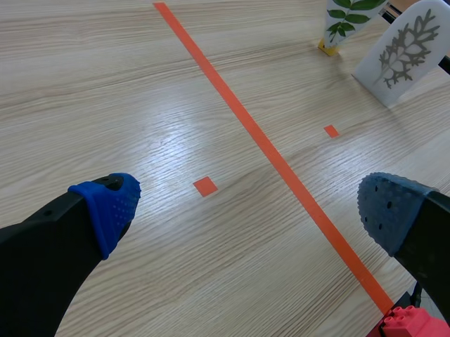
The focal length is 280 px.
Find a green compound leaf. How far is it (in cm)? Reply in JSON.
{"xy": [346, 12], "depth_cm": 41.3}
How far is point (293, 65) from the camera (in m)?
0.45
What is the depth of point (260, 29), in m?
0.48
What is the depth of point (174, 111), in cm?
34.3
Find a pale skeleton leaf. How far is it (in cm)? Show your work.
Location: (404, 49)
Opposite edges: (388, 28), (432, 69)
Apparent size = √((432 − 388)² + (69 − 28)²) = 60 px
Real size ≈ 8.8 cm
Depth = focal length × real size / apparent size = 280 × 8.8 / 60 = 41.1 cm
